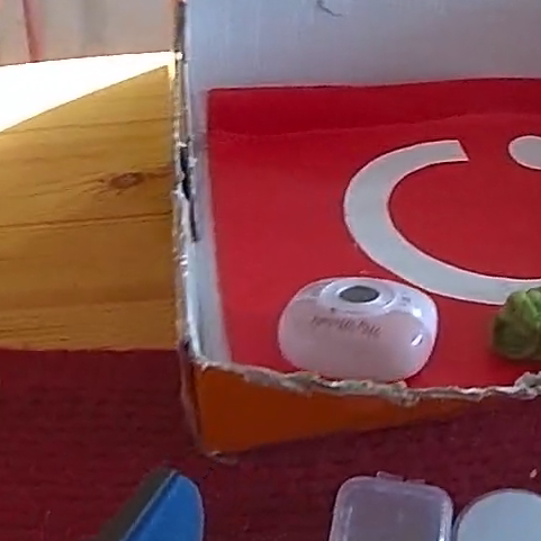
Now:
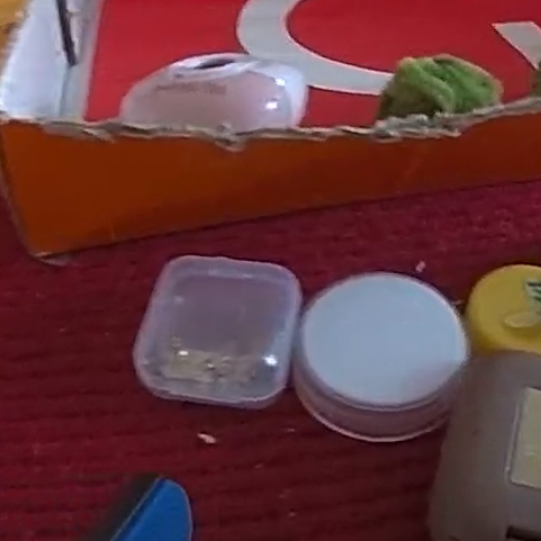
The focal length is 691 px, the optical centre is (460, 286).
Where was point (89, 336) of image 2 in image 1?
[271, 533]
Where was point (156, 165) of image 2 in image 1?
[334, 404]
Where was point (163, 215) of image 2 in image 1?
[325, 430]
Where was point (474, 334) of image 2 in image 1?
out of view
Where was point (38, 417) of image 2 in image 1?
out of view
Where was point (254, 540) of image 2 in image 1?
out of view
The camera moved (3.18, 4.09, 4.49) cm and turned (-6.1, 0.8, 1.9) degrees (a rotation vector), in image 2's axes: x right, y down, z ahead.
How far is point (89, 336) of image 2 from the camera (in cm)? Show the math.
Same point in image 1: (271, 533)
Lens distortion: too large to triangulate
Estimated depth ≈ 14.3 cm
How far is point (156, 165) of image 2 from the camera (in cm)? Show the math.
Same point in image 1: (334, 404)
Lens distortion: too large to triangulate
Estimated depth ≈ 14.2 cm
